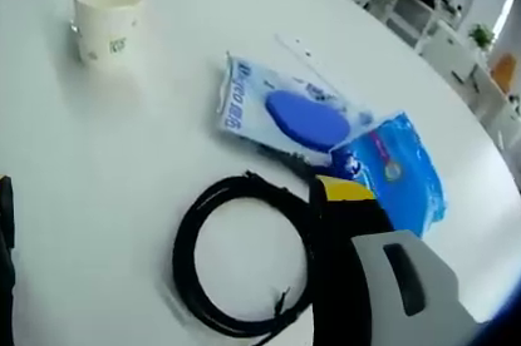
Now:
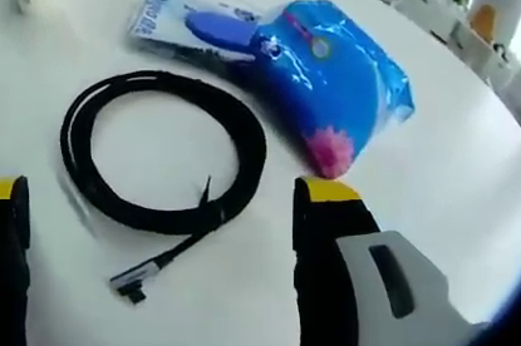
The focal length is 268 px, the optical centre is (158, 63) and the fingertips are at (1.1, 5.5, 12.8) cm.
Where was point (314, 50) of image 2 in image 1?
[386, 171]
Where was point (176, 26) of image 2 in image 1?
[260, 113]
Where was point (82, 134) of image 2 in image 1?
[186, 246]
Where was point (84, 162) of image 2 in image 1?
[187, 274]
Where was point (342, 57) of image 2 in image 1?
[408, 181]
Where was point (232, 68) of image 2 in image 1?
[310, 169]
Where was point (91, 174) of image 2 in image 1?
[191, 286]
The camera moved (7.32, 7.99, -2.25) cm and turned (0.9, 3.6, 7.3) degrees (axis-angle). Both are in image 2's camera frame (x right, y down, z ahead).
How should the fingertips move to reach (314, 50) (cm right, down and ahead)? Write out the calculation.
In image 1: (386, 171)
Lens distortion: too large to triangulate
Depth by eye ≈ 18.2 cm
Right of the camera ≈ 12.0 cm
Down from the camera ≈ -1.0 cm
From the fingertips = (right, down, depth) − fingertips = (12.0, -1.0, 18.2) − (1.1, 5.5, 12.8) = (10.9, -6.5, 5.4) cm
Would closing now pinch that exact spot? no
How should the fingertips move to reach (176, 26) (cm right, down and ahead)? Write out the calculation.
In image 1: (260, 113)
Lens distortion: small
Corrected for the turn = (260, 113) rotated by (-0.9, -3.6, -7.3) degrees = (247, 104)
Parallax in y = 104 − 26 = 78 px
Pixels from centre = 104 − 63 = 41 px
Depth = (focal length × move down − pixels from centre × move ahead) ÷ parallax = (268 × 7.99 − 41 × (-2.25)) ÷ 78 = (2141.32 − (-92.25)) ÷ 78 = 2233.57 ÷ 78 = 28.6 cm
Right of the camera = (x − centre x) × depth ÷ focal length = (176 − 158) × 28.6 ÷ 268 = 1.9 cm
Down from the camera = (y − centre y) × depth ÷ focal length = (26 − 63) × 28.6 ÷ 268 = -3.9 cm
From the fingertips = (right, down, depth) − fingertips = (1.9, -3.9, 28.6) − (1.1, 5.5, 12.8) = (0.8, -9.4, 15.8) cm
Would closing now pinch that exact spot? no
